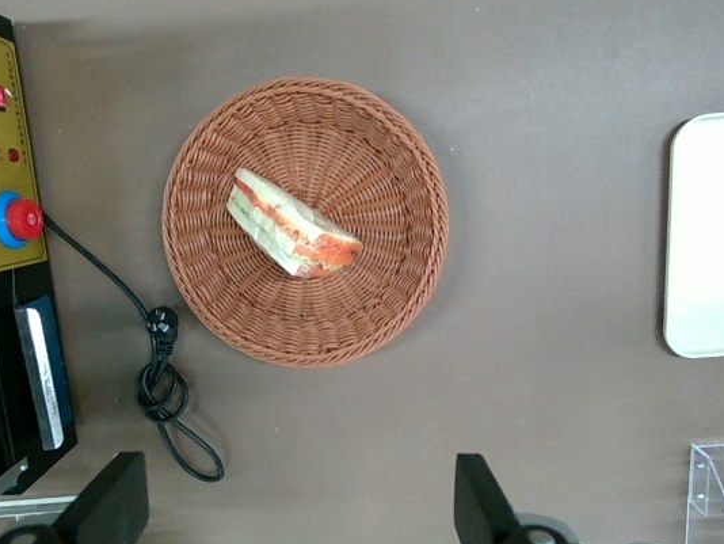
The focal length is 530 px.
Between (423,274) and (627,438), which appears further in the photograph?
(627,438)

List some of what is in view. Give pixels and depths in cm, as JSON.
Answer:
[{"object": "sandwich", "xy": [292, 225], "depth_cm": 47.5}, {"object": "cream tray", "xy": [721, 234], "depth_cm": 58.3}, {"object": "round reddish-brown wicker basket", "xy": [218, 301], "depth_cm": 56.7}]

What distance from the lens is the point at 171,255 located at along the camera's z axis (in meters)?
0.540

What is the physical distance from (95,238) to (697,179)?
0.665 metres

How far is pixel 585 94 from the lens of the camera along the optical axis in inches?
22.26

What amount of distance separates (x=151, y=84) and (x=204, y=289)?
22.8 centimetres

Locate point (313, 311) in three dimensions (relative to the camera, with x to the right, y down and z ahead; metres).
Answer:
(-0.055, 0.045, 0.590)

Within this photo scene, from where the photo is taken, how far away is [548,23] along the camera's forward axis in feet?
1.820

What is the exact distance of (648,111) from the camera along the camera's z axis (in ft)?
1.862

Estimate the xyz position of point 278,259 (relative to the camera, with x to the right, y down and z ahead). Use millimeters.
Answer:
(-76, -11, 477)

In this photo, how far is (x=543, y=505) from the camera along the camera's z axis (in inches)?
25.28

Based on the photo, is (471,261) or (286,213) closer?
(286,213)

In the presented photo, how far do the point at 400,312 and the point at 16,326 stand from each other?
0.392 m

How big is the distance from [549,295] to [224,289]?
365 millimetres

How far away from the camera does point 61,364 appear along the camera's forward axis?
1.934 feet

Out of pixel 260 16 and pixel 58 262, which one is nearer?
pixel 260 16

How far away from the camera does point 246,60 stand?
1.842 feet

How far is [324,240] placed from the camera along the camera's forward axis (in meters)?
0.467
